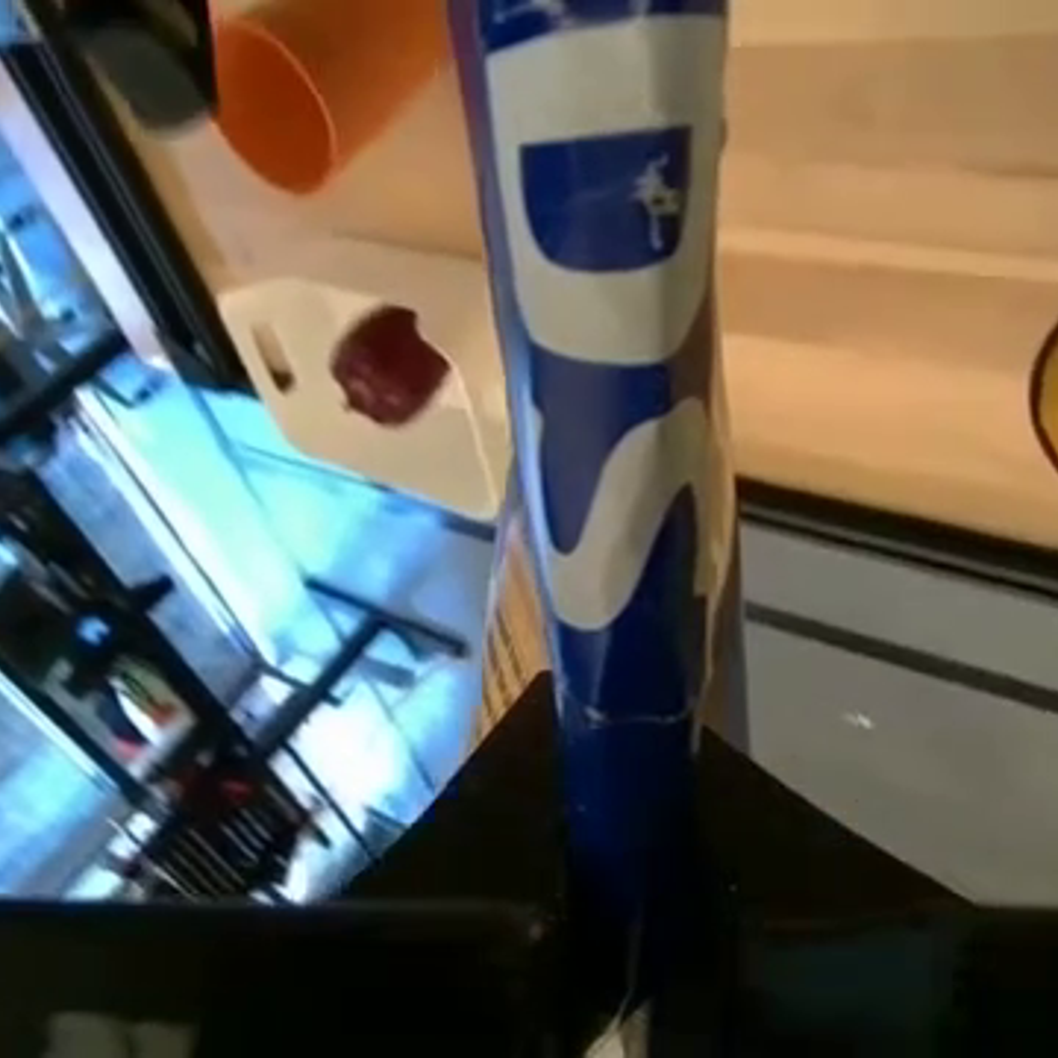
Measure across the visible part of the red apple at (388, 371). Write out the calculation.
Physical span ~ 6.3 cm
Opposite edges: (356, 323), (417, 413)
Apparent span = sqrt((417 - 356)**2 + (413 - 323)**2) = 109 px
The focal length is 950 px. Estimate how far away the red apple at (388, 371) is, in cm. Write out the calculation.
Distance = focal length * physical span / apparent span = 950 * 6.3 / 109 = 54.9 cm
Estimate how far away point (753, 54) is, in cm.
37.8
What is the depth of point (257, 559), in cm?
360.7
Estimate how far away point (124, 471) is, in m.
3.611
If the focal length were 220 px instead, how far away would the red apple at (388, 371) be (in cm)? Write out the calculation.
Distance = focal length * physical span / apparent span = 220 * 6.3 / 109 = 12.7 cm
